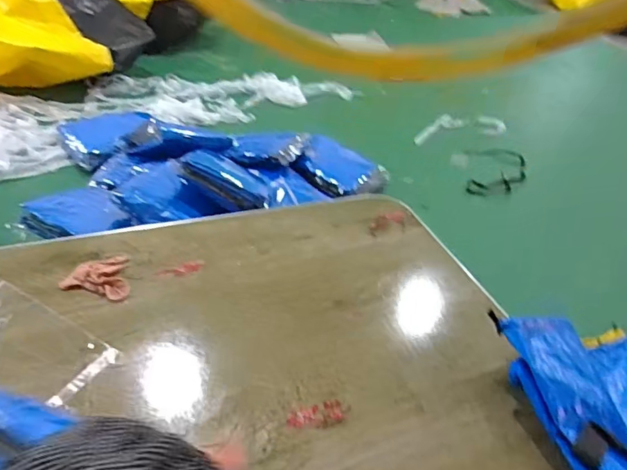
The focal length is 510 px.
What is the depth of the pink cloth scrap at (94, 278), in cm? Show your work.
Opposite edges: (58, 285), (129, 285)
Actual span ≈ 9.6 cm
Span in the image = 129 - 58 = 71 px
Depth = focal length · actual span / span in the image = 510 · 9.6 / 71 = 69.0 cm
